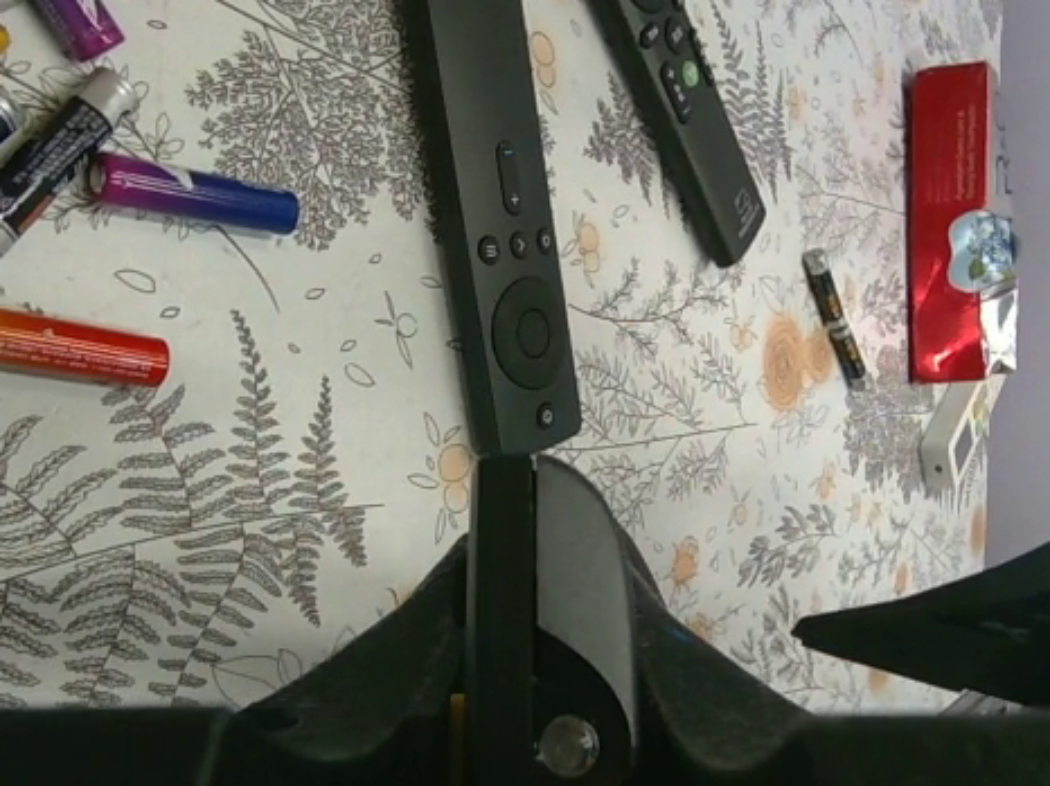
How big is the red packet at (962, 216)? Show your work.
True size ≈ 18.0 cm
Edges: (962, 66), (962, 379)
Size in pixels = 379 - 66 = 313 px
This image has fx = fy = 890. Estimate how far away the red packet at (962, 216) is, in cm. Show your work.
Distance from the camera = focal length · true size / size in pixels = 890 · 18.0 / 313 = 51.2 cm
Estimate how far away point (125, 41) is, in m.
0.18
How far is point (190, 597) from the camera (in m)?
0.19
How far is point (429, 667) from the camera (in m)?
0.09
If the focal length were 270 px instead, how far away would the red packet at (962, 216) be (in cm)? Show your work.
Distance from the camera = focal length · true size / size in pixels = 270 · 18.0 / 313 = 15.5 cm
